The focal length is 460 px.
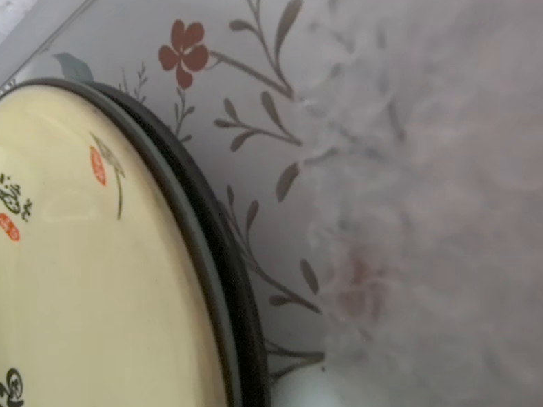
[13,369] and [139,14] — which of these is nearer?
[139,14]

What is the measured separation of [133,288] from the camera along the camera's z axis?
12.8cm

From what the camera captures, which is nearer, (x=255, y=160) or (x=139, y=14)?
(x=255, y=160)

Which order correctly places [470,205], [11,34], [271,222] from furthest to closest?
1. [11,34]
2. [271,222]
3. [470,205]

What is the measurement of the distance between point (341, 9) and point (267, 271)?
0.060 m

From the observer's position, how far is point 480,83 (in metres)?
0.088

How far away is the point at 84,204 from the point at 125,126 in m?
0.037

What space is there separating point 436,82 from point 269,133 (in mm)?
39

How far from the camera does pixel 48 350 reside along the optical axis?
0.518ft

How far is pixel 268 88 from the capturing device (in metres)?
0.114

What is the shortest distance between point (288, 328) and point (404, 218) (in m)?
0.039

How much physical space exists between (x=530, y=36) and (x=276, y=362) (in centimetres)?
8.4

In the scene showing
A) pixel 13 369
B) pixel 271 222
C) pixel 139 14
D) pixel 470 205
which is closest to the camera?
pixel 470 205

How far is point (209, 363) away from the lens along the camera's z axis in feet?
0.301

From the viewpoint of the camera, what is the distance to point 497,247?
8.9 centimetres

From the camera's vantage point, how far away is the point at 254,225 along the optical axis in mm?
119

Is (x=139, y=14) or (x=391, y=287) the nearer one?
(x=391, y=287)

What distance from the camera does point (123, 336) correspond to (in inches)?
5.25

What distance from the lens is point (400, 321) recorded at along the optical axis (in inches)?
3.95

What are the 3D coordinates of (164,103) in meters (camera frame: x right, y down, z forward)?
(-0.033, -0.028, 0.135)

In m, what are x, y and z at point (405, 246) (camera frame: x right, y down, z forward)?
(0.026, 0.008, 0.098)

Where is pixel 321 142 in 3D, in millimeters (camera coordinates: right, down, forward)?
(11, -13, 107)

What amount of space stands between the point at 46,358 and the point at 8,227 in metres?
0.047
